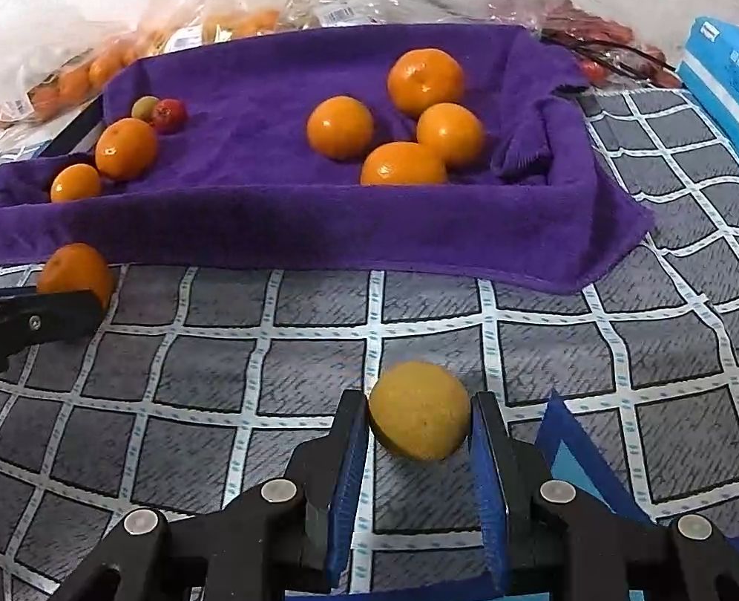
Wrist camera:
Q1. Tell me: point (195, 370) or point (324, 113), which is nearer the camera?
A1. point (195, 370)

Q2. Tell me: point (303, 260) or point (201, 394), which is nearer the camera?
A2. point (201, 394)

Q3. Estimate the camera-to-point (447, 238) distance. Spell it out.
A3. one hundred sixty-six millimetres

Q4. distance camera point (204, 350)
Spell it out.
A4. one hundred sixty-nine millimetres

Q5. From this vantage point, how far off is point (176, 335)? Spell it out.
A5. one hundred seventy-six millimetres

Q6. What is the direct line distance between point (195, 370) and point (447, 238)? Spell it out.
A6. one hundred seven millimetres

